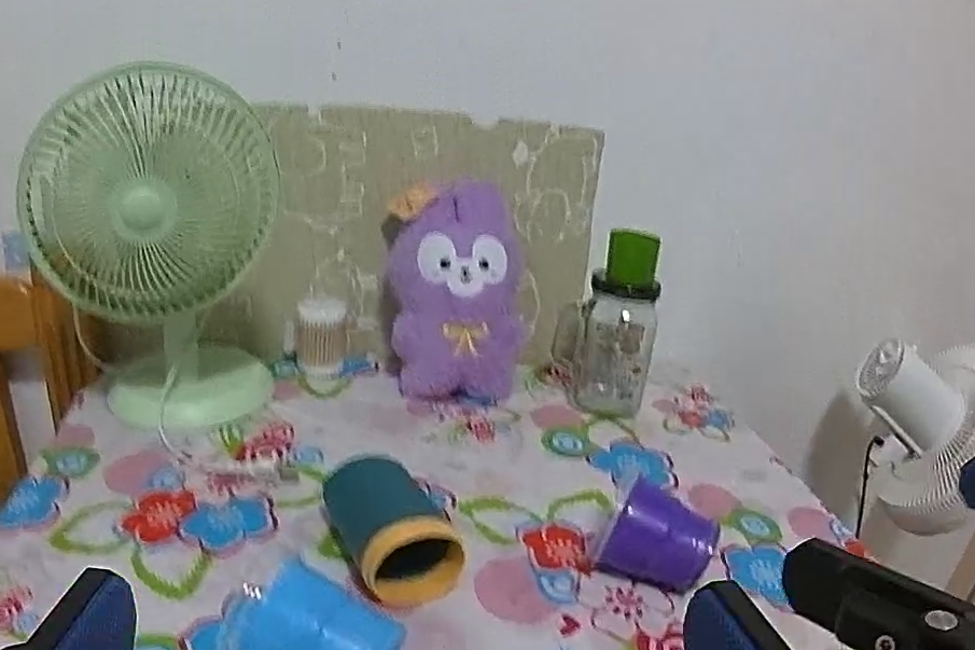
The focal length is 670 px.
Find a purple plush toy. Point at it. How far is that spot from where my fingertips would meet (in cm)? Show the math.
Where the fingertips would meet: pixel (402, 557), depth ≈ 13.1 cm
Purple plush toy: pixel (455, 262), depth ≈ 66.4 cm
Forward = object depth − fingertip depth = 66.4 − 13.1 = 53.3 cm
Right of the fingertips ≈ 5.2 cm
Down from the fingertips ≈ -15.8 cm
Distance = √(forward² + right² + down²) = √(53.3² + 5.2² + (-15.8)²) = 55.8 cm
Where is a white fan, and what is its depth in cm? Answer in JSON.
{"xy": [958, 403], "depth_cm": 67.3}
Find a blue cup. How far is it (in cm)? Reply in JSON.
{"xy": [300, 632], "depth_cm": 31.5}
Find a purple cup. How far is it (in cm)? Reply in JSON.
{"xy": [658, 539], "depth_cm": 41.1}
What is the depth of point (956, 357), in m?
0.724
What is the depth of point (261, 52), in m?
0.627
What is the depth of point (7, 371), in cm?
72.0
